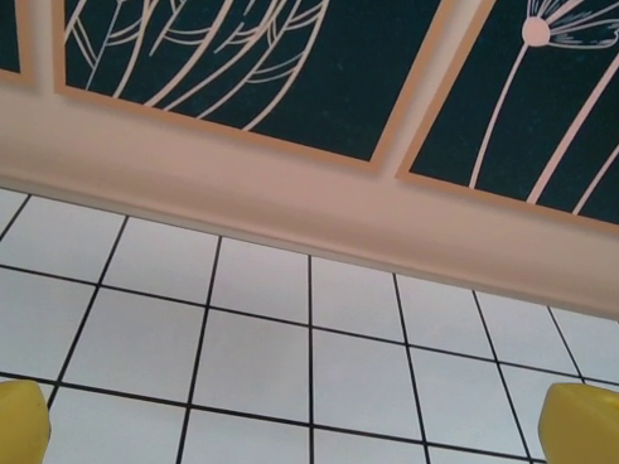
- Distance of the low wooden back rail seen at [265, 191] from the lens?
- 54.1 cm
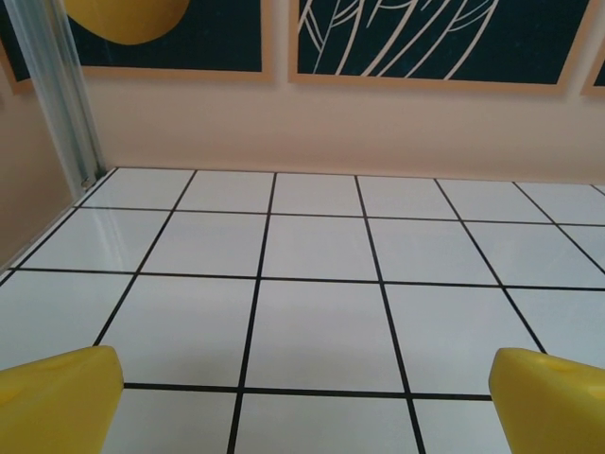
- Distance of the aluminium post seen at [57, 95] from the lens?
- 43.3 cm
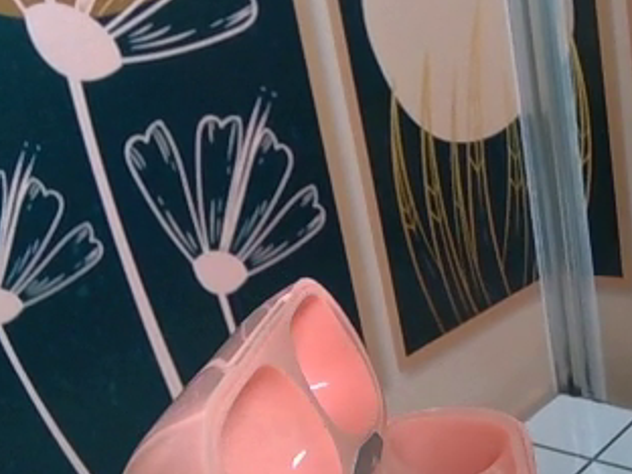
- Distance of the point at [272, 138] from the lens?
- 60.3 cm
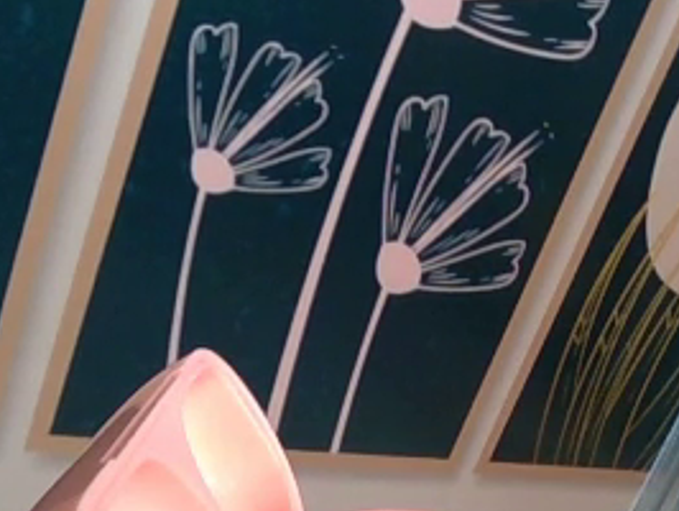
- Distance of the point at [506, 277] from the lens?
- 69.7 cm
